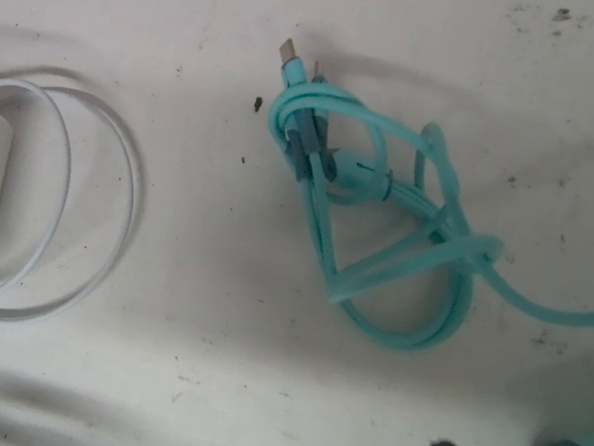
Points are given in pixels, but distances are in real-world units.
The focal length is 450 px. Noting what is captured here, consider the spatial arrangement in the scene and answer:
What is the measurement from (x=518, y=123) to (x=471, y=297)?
72mm

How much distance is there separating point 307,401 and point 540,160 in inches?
4.96

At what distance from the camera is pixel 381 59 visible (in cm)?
19.8

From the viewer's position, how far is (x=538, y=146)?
19.7 cm

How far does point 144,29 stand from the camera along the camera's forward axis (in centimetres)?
19.0

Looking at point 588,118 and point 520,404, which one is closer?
point 520,404

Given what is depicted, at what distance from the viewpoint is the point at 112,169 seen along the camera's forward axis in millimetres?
178

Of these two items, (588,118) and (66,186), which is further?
(588,118)

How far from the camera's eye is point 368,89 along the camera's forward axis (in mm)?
195

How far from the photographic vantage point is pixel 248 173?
0.183 metres

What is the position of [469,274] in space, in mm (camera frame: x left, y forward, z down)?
(-59, 174, 17)

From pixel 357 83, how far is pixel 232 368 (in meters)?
0.119

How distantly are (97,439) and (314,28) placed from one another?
7.03 inches

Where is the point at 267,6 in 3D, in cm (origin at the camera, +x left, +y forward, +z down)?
(1.4, 19.8, -9.0)

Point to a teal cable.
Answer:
(388,223)

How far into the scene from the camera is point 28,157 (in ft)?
0.573

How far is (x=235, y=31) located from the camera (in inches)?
7.63
